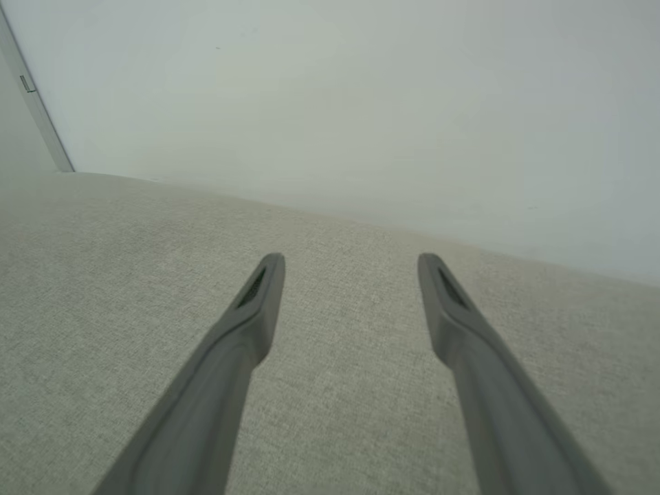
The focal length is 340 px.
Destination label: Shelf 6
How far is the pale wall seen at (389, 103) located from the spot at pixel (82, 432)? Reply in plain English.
Measured in 3D, the distance from the pale wall seen at (389, 103) to the spot at pixel (82, 432) is 45.8cm.

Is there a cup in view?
No, there's no cup.

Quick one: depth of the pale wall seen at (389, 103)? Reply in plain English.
Along the camera's viewing axis, the pale wall seen at (389, 103) is 45.3cm out.

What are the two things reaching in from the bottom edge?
Grey gripper fingers

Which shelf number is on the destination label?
The label says shelf 6.

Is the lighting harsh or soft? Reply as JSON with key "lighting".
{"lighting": "soft"}

